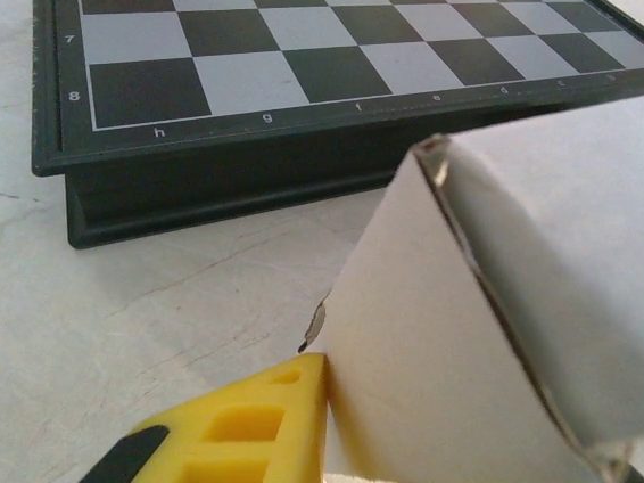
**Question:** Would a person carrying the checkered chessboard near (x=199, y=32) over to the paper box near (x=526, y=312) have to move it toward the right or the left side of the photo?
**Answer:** Right

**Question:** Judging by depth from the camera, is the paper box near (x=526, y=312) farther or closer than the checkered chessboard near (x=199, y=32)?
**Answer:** Closer

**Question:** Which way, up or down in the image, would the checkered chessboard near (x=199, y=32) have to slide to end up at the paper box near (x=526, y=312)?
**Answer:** Down

